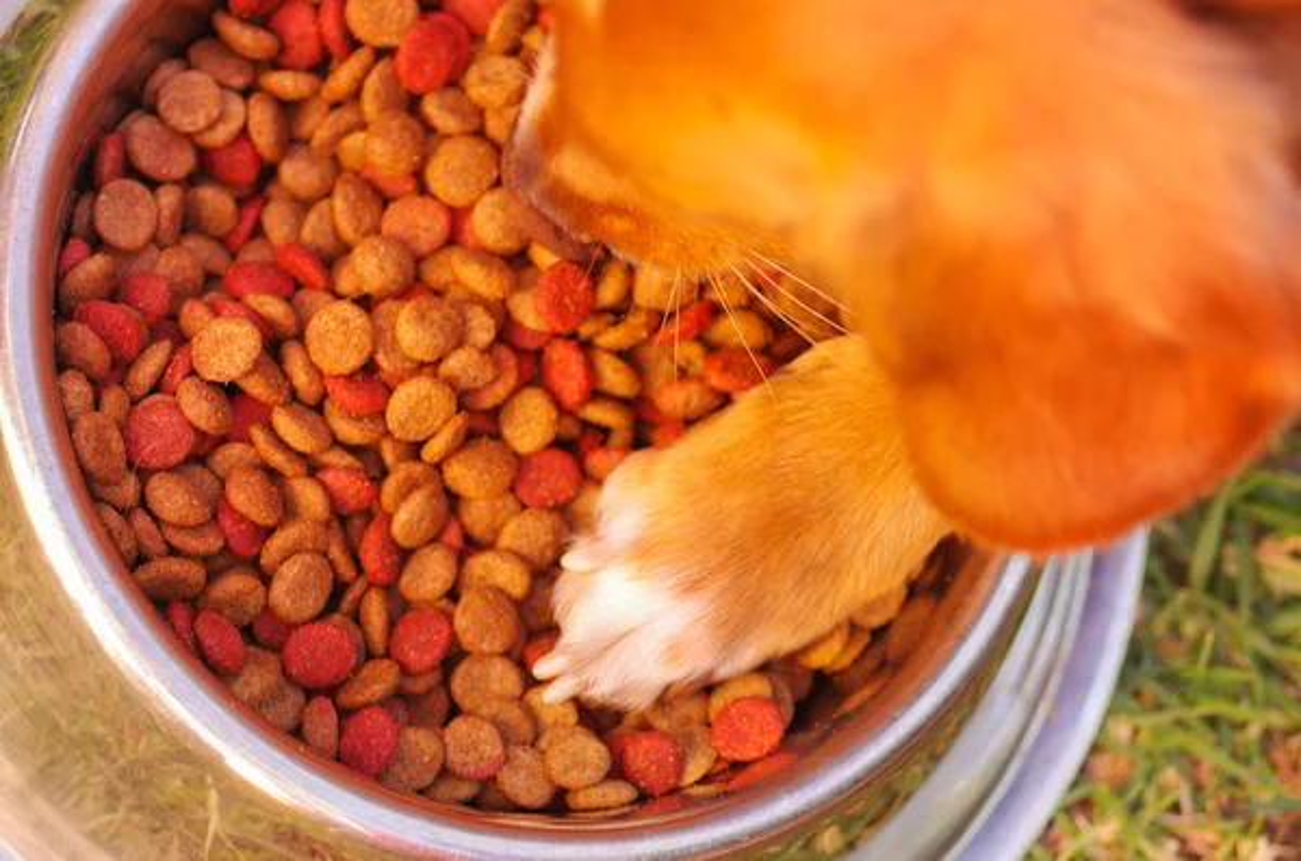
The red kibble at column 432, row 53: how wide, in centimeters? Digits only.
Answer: 1.0
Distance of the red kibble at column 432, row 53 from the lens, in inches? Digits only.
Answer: 13.5
